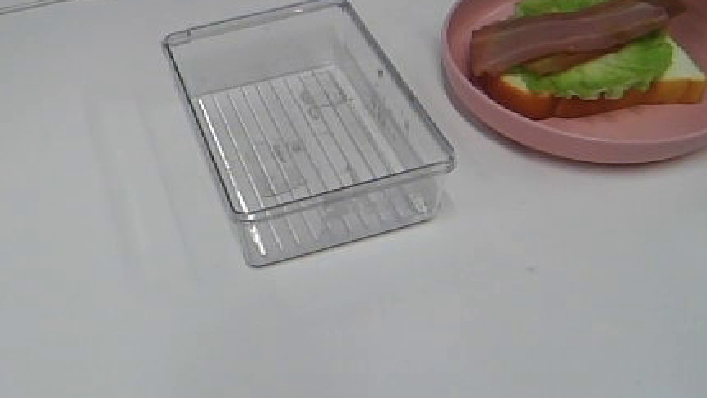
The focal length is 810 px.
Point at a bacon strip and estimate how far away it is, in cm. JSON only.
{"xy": [610, 23], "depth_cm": 55.3}
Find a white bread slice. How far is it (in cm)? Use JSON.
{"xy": [683, 84], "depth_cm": 53.5}
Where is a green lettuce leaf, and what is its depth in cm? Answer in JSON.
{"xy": [640, 61], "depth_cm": 54.0}
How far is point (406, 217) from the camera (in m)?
0.490
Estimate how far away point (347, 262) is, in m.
0.476
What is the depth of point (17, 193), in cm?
52.9
